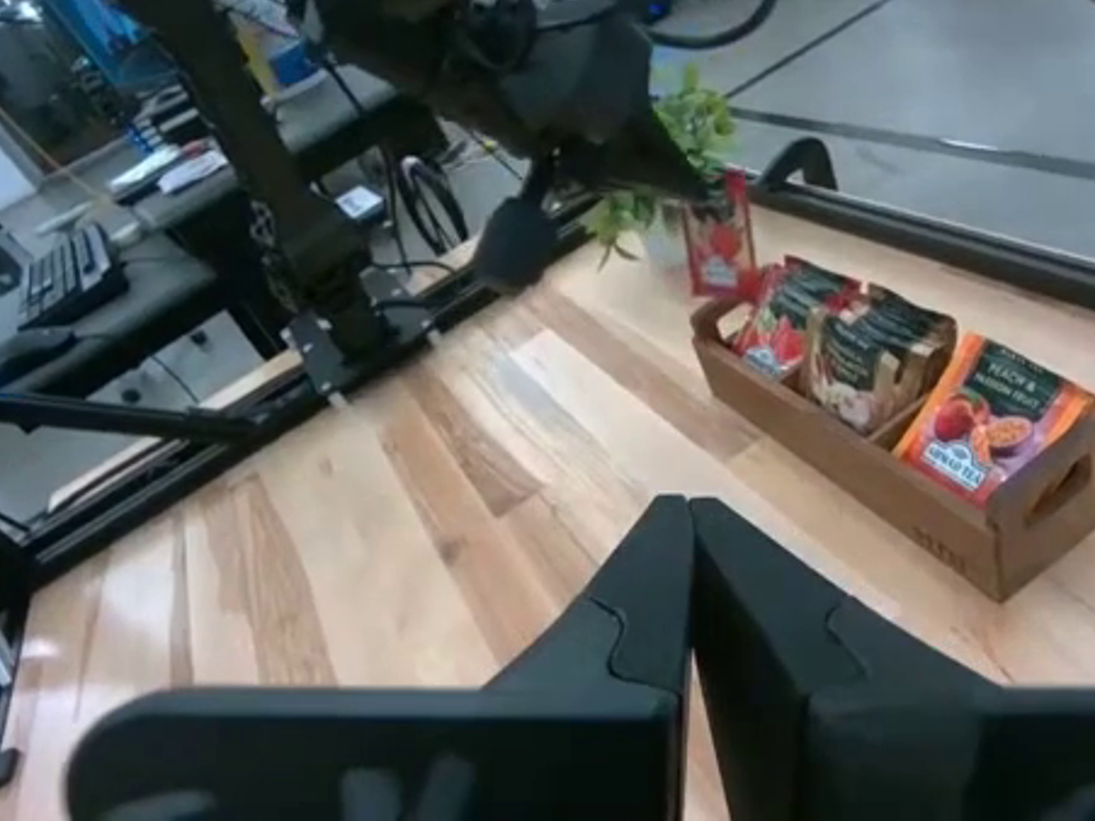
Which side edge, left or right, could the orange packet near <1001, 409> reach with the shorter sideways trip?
right

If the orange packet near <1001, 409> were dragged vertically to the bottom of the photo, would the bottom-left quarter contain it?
no

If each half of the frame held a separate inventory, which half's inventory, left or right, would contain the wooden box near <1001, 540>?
right

